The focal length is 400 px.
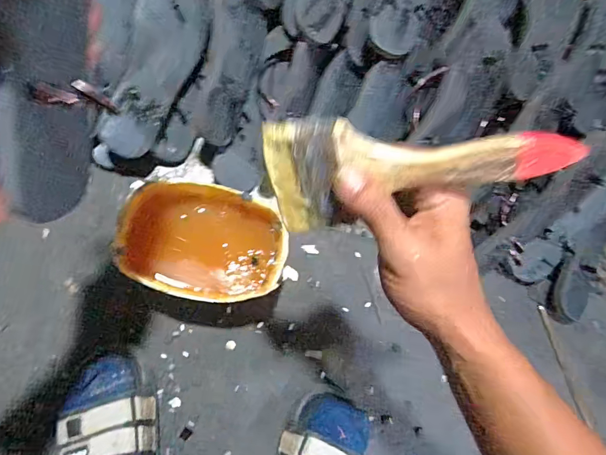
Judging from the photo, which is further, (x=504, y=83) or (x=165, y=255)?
(x=504, y=83)

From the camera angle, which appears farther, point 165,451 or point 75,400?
point 165,451

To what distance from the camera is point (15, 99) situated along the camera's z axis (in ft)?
0.623

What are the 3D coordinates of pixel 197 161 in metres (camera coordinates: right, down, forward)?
(-0.152, -0.094, 0.558)

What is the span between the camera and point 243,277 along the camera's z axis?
0.482m

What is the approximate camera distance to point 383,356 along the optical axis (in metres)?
0.578

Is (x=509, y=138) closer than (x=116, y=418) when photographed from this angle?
Yes

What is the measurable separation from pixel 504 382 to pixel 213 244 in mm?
336

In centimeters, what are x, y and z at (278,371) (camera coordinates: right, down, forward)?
(-3.4, 19.1, 52.4)

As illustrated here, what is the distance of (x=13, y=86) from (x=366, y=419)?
20.65 inches

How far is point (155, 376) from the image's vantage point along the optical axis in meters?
0.487

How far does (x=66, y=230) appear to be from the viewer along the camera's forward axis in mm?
497

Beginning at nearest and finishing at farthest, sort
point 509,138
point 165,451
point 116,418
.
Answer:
1. point 509,138
2. point 116,418
3. point 165,451

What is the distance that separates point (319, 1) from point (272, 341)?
1.476 ft

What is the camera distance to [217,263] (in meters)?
0.486

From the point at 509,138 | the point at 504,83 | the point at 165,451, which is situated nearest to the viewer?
the point at 509,138

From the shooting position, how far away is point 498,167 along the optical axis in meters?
0.220

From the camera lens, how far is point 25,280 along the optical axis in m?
0.476

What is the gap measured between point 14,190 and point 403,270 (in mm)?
223

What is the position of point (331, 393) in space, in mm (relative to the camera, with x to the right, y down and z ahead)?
(36, 220, 528)

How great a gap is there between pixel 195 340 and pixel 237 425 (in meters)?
0.121

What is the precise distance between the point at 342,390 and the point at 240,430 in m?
0.143

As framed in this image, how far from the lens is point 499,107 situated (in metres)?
0.540
